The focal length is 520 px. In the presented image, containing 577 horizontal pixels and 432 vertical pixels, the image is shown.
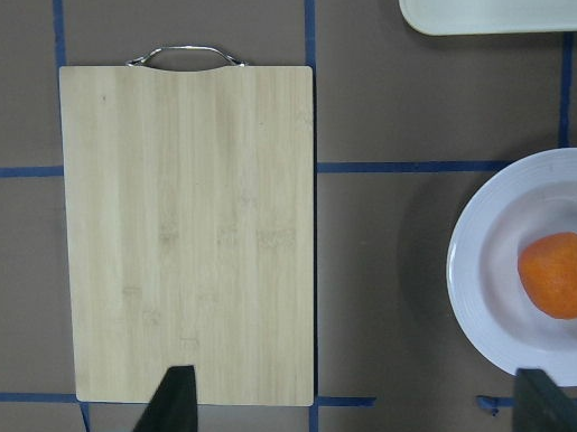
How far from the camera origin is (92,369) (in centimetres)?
53.3

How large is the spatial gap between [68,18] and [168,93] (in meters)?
0.12

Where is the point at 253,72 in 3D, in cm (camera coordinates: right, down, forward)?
(-3.3, -13.6, 49.2)

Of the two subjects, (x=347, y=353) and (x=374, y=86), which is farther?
(x=347, y=353)

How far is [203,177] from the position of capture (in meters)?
0.50

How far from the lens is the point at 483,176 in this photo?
1.642ft

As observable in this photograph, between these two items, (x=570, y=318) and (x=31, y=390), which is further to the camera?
(x=31, y=390)

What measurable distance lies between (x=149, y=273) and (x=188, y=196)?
3.42 inches

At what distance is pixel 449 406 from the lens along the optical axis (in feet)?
1.73

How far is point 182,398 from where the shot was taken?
0.14 meters

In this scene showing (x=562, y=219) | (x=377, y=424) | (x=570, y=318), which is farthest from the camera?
(x=377, y=424)

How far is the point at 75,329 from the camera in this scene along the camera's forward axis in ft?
1.74

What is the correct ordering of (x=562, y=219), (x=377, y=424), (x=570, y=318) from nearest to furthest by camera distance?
(x=570, y=318) < (x=562, y=219) < (x=377, y=424)

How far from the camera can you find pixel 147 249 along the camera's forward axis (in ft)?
1.69

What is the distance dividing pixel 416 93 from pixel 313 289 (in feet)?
0.71

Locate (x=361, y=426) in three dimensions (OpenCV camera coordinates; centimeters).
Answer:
(7.5, 21.8, 53.5)

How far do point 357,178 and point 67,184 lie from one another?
11.18 inches

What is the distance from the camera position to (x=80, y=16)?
0.50 meters

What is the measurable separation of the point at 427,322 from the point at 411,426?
0.11 meters

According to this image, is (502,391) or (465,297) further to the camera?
(502,391)

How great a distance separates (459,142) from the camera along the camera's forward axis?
0.50 m

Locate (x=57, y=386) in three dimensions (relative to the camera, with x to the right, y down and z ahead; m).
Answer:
(-0.241, 0.179, 0.548)

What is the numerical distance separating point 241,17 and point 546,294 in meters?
0.38
